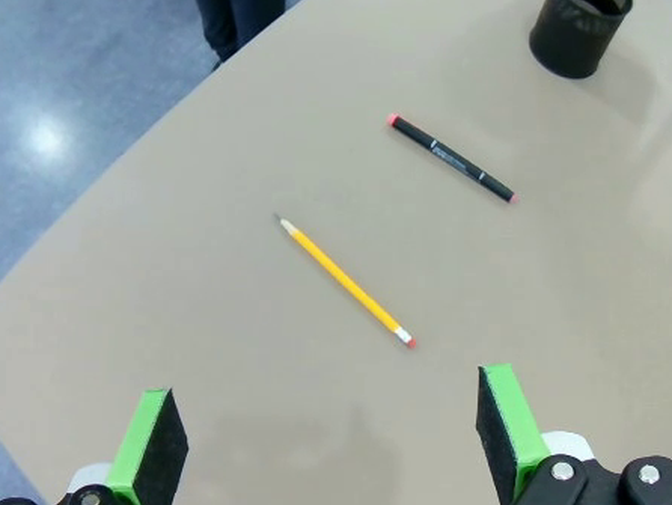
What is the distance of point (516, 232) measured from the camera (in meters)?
0.463

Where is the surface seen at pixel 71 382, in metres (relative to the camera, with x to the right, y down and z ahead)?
(-0.225, 0.112, 0.422)

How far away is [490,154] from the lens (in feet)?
1.603

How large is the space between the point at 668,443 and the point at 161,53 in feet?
5.783

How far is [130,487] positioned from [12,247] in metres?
1.672

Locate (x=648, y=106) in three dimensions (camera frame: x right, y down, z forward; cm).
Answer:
(33.8, -15.5, 50.9)

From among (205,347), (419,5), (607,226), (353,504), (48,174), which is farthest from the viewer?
(48,174)

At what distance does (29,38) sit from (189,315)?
1.871 metres

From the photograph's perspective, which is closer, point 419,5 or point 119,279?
point 119,279

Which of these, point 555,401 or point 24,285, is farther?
point 24,285

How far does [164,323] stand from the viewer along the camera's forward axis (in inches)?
17.33

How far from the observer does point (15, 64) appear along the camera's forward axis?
170.0cm

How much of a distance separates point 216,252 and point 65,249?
0.147 metres

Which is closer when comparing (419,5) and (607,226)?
(607,226)

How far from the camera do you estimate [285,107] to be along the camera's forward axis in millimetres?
507

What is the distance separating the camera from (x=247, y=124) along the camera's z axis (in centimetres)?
50.1

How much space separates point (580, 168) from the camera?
0.484 metres

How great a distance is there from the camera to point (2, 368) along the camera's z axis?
16.74 inches

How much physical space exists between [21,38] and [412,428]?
2061 millimetres

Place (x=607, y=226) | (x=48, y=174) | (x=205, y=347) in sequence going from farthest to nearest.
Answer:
(x=48, y=174) > (x=607, y=226) > (x=205, y=347)

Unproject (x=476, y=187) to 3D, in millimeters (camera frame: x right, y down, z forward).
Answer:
(126, -58, 477)

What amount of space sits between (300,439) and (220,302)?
0.130m

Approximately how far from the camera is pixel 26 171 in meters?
1.557
